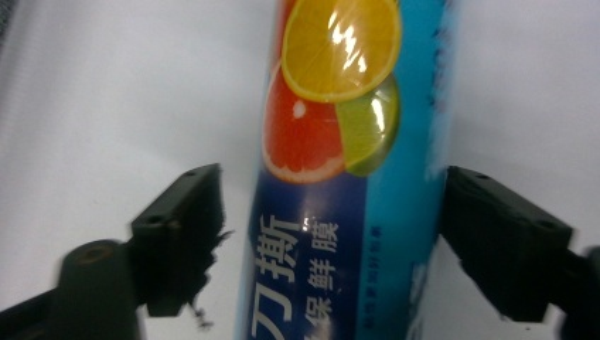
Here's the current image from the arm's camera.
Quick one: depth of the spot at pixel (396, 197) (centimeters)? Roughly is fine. 7
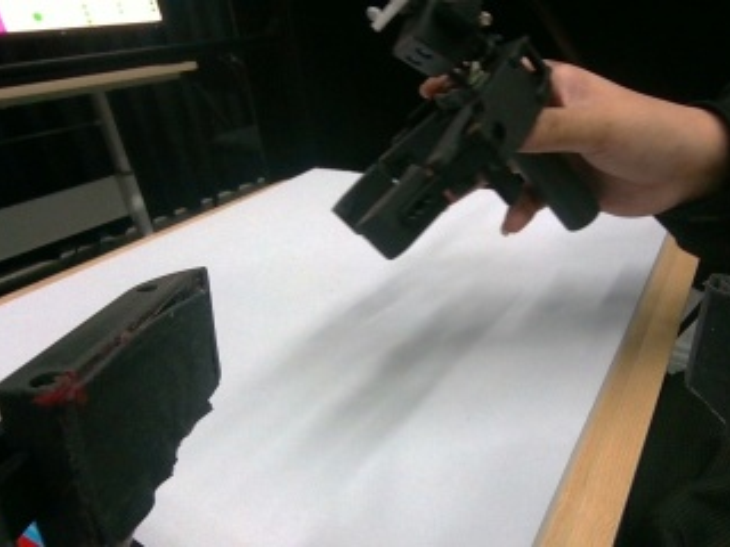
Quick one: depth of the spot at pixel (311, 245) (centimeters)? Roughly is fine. 53
